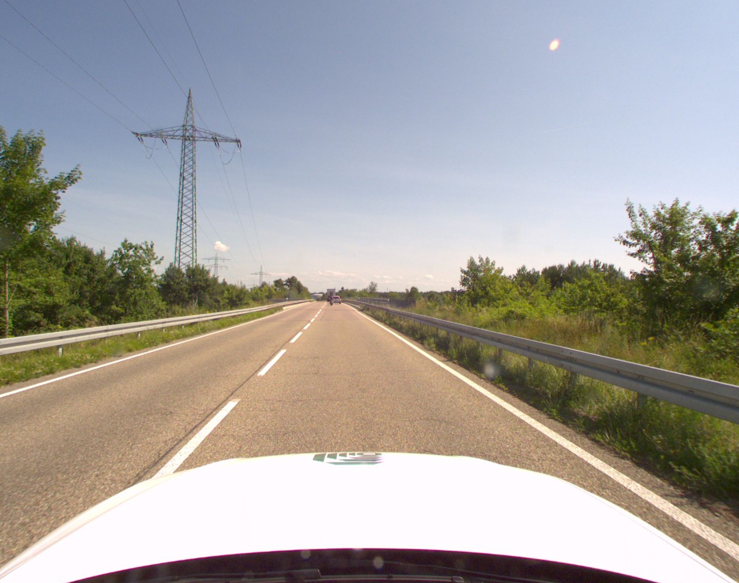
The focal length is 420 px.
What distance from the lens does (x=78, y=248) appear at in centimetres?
2626

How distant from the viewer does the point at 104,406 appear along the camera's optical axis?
572 cm

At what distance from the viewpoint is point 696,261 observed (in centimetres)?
1128

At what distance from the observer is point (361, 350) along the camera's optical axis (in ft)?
38.7

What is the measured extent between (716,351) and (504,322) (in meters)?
6.60

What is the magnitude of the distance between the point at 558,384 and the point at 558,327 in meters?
7.99

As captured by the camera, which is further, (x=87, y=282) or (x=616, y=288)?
(x=87, y=282)

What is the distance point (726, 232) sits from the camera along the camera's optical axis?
37.7 ft

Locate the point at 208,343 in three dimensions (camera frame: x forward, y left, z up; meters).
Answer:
(14.19, 5.62, -1.76)

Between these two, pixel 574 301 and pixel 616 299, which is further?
pixel 574 301

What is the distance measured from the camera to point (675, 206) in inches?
544

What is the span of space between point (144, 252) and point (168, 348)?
16995 millimetres

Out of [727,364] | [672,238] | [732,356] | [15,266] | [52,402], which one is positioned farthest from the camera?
[15,266]

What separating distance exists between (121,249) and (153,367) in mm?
16620

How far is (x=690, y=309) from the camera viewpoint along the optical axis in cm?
1192

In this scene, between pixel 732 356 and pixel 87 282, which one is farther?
pixel 87 282

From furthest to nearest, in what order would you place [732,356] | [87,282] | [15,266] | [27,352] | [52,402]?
1. [87,282]
2. [15,266]
3. [732,356]
4. [27,352]
5. [52,402]

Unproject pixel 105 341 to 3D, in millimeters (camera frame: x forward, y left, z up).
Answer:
(11054, 7258, -1372)

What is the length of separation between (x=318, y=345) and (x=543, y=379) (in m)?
7.94

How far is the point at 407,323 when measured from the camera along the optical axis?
1725cm

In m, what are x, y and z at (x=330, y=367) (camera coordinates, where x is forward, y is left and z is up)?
(9.09, 0.88, -1.62)

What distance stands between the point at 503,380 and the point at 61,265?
87.1 feet

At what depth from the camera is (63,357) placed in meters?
8.75
